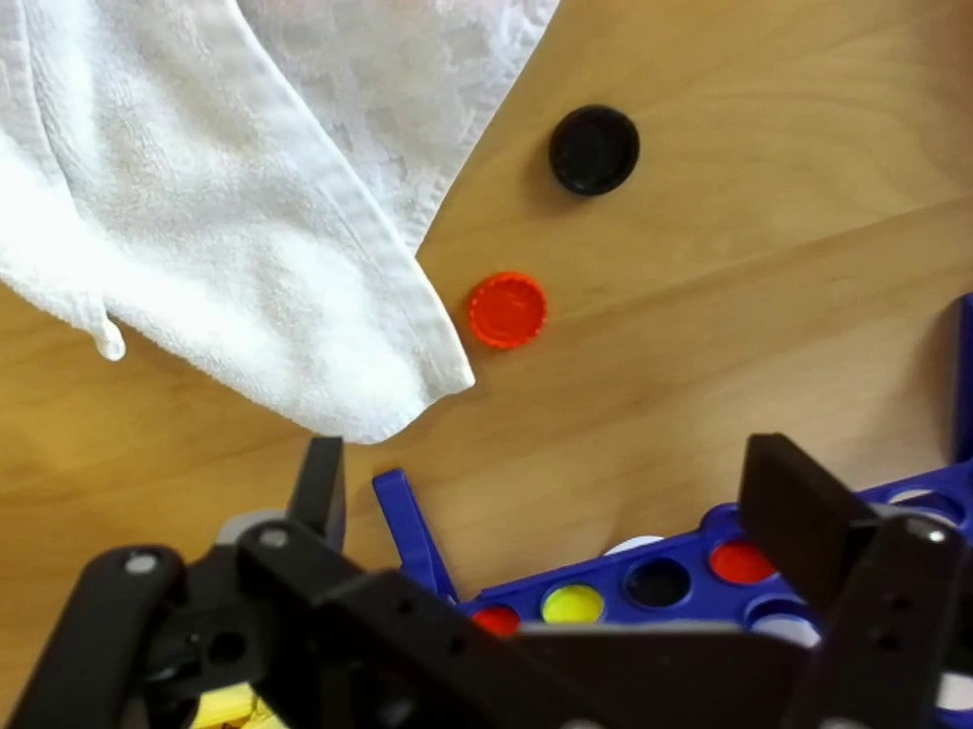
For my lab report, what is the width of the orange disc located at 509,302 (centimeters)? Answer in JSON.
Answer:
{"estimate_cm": 3.1}
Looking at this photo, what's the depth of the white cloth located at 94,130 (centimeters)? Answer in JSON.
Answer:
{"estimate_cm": 24.1}
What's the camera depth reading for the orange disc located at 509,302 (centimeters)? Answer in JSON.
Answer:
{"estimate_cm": 29.7}
